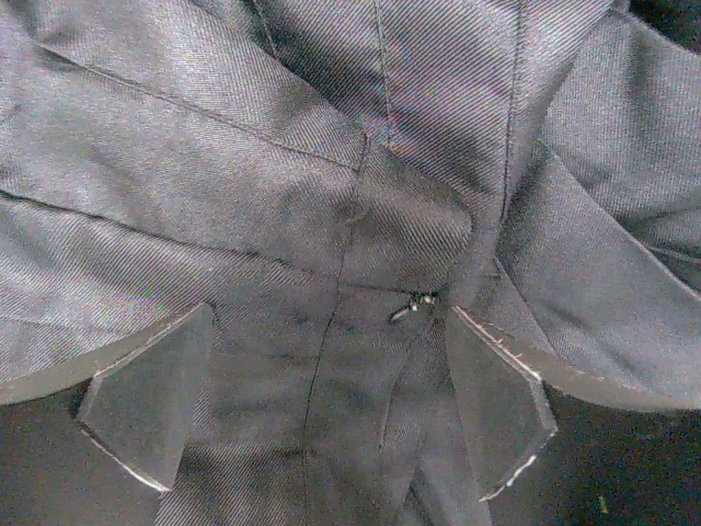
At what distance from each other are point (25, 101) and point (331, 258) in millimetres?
112

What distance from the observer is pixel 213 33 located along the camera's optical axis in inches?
4.86

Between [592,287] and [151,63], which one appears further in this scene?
[592,287]

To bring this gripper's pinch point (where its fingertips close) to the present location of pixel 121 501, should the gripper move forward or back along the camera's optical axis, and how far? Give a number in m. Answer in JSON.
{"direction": "back", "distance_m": 0.059}

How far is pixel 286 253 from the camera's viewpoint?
152 millimetres

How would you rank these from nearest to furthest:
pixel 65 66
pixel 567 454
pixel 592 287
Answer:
pixel 567 454 → pixel 65 66 → pixel 592 287

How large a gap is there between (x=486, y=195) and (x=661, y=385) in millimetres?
158

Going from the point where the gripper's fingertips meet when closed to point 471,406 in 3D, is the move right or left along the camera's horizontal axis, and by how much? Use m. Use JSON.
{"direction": "right", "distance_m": 0.041}

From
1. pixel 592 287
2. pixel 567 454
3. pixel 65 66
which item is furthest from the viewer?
pixel 592 287

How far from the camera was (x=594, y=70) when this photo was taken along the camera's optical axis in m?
0.150

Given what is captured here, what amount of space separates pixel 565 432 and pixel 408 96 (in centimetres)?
10.4

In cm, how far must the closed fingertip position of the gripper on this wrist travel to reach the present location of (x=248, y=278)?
3.1

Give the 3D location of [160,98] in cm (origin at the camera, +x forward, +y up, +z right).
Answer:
(13.2, 5.2, -5.6)

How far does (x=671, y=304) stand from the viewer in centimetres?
19.4

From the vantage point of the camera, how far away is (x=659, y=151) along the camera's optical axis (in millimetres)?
154

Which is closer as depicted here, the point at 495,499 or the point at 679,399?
the point at 495,499

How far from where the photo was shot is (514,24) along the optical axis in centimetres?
11.7

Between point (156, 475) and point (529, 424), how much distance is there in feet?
0.290

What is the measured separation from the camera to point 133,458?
0.095 meters

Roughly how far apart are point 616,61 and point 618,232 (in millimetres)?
63

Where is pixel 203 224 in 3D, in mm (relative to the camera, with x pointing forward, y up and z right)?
(144, 14, -47)

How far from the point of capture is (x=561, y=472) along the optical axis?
69 mm

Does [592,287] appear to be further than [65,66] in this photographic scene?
Yes

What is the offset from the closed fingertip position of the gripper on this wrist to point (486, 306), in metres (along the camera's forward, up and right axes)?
(0.046, -0.001, 0.071)

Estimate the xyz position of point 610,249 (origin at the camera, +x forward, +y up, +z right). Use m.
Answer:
(0.175, 0.007, 0.110)

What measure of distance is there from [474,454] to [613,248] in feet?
0.369

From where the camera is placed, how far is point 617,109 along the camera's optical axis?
5.99 inches
